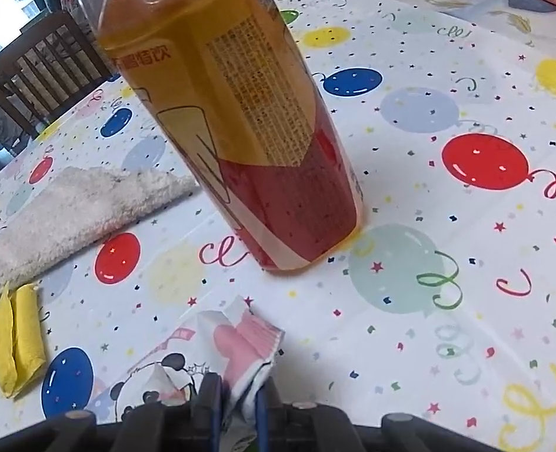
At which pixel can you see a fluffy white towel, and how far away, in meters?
[79,218], 0.297 meters

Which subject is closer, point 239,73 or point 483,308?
point 239,73

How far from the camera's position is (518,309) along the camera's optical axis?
0.163 m

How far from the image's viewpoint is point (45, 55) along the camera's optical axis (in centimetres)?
145.8

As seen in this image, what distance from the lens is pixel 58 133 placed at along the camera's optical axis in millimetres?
479

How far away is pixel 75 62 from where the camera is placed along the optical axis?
1.524m

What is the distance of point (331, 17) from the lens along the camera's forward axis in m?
0.391

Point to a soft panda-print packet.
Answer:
(190, 371)

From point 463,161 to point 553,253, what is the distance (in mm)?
74

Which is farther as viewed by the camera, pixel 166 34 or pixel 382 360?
pixel 382 360

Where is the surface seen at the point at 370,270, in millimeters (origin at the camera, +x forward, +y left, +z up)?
(203, -44, -20)

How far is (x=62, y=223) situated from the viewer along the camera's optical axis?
0.302 metres

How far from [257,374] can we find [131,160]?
26.9 centimetres

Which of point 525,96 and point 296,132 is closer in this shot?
point 296,132

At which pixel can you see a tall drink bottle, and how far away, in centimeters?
[226, 118], 15.1 centimeters

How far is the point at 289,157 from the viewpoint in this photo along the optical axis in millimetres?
171

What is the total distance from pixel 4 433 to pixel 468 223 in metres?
0.300

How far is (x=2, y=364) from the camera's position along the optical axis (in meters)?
0.234

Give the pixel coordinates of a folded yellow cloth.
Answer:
[17, 335]

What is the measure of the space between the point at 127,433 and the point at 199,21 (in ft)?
0.386

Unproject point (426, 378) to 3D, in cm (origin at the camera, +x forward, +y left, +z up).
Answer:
(16.1, -6.0, -5.9)
